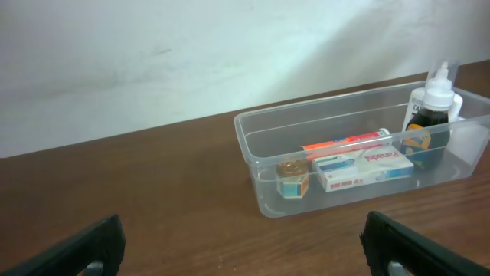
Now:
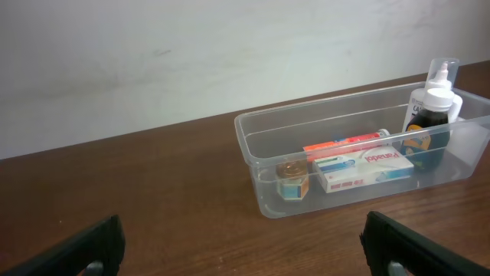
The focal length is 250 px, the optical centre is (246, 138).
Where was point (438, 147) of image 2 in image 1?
[438, 146]
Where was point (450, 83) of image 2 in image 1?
[450, 82]
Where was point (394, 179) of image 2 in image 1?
[394, 178]
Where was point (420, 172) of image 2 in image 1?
[420, 172]
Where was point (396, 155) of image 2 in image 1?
[396, 154]
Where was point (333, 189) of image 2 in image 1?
[333, 188]
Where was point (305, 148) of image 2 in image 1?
[304, 147]
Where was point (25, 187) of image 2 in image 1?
[24, 186]
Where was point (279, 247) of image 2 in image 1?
[279, 246]
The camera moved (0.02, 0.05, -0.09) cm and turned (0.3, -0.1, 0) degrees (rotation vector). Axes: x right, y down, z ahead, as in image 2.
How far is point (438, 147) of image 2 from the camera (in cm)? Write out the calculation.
Same point in image 1: (438, 146)
Lens distortion: small
Corrected for the turn = (438, 146) rotated by (-0.3, 0.1, 0) degrees = (439, 147)
Disparity in x = 439 − 438 = 1 px, too small to triangulate
Estimated depth ≈ 30.2 cm
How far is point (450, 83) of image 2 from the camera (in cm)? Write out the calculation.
Same point in image 1: (450, 82)
Lens distortion: small
Corrected for the turn = (450, 82) rotated by (-0.3, 0.1, 0) degrees = (450, 83)
Disparity in x = 450 − 450 = 0 px, too small to triangulate
Estimated depth ≈ 32.7 cm
